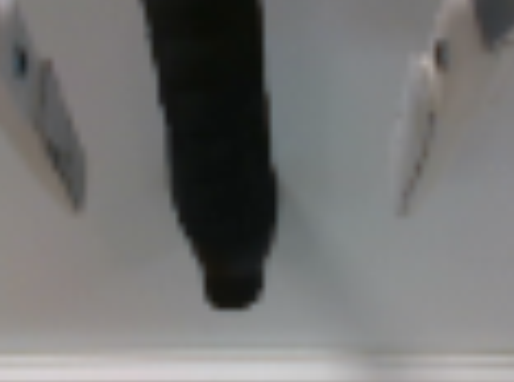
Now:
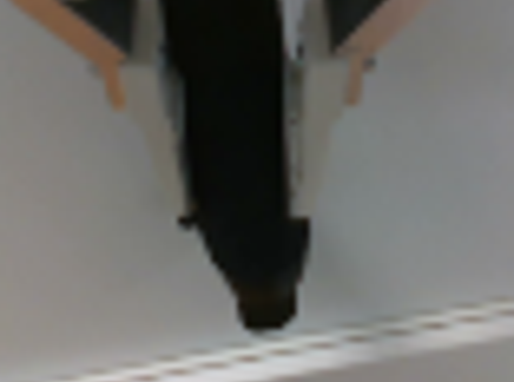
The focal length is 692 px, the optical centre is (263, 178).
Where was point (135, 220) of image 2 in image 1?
out of view
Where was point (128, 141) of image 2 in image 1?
out of view
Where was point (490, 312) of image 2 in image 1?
[299, 356]
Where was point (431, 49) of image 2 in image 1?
hidden
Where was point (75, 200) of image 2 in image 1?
out of view
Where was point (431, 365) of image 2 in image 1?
out of view
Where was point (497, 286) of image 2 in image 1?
[307, 330]
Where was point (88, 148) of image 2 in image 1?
out of view
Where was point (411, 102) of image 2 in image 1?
hidden
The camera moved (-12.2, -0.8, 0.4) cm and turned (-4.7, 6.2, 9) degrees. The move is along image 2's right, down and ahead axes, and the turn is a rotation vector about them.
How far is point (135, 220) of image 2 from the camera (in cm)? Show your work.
Match in image 1: out of view, so can't triangulate
Depth by eye: about 28.6 cm
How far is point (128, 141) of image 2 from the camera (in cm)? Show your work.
Match in image 1: out of view, so can't triangulate
Depth by eye: about 26.0 cm
